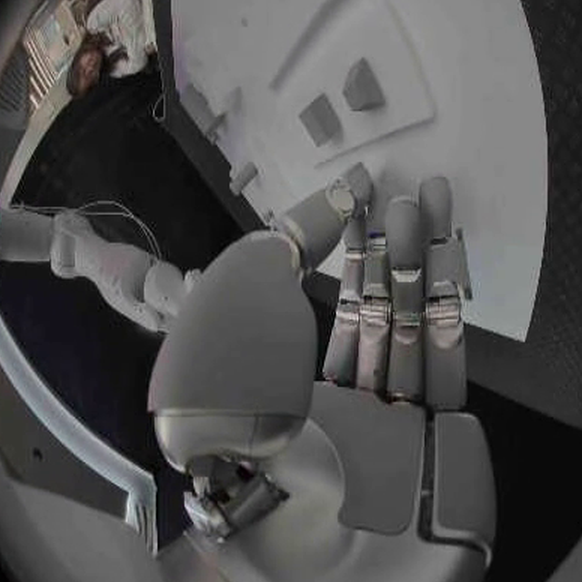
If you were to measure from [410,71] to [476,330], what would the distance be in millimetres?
197

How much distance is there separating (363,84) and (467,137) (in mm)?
57

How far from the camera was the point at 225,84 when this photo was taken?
15.0cm

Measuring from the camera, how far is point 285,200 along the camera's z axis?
0.24 m

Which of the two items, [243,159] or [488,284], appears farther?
[243,159]

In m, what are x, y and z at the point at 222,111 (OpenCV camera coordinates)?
(-0.079, -0.151, 0.178)

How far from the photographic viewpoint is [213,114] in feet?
0.67

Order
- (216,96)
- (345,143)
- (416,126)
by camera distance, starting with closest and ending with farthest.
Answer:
1. (416,126)
2. (345,143)
3. (216,96)

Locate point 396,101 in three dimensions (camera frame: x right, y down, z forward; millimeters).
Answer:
(51, -76, 73)

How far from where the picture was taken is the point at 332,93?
97 millimetres

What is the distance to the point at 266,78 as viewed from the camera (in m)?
0.12

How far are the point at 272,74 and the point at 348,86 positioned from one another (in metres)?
0.08

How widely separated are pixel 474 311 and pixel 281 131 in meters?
0.22

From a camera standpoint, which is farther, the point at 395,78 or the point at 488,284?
the point at 488,284

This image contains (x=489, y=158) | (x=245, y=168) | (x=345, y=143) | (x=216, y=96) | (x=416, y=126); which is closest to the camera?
(x=489, y=158)

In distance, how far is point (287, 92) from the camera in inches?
4.93

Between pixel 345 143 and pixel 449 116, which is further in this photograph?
pixel 345 143

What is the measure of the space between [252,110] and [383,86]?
0.470ft

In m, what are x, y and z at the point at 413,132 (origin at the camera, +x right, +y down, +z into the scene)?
(0.067, -0.070, 0.084)

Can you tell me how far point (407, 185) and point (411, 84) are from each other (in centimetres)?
5.8

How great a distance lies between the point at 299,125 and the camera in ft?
0.47

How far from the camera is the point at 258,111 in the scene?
164 mm

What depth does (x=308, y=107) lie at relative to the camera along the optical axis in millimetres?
98
